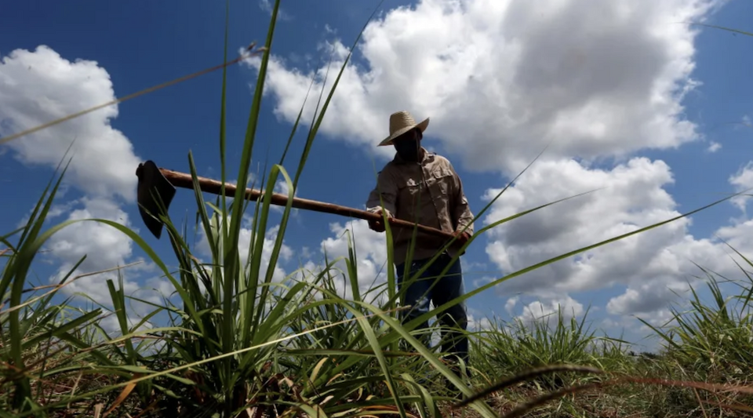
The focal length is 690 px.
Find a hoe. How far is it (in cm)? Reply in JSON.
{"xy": [169, 181], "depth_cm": 277.7}
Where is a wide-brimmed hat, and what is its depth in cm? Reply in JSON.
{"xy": [401, 126], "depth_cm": 481.7}
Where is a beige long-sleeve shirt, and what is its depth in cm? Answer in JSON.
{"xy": [422, 203], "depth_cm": 469.4}
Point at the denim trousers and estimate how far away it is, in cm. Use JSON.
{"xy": [438, 299], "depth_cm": 452.1}
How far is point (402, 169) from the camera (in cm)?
478.1
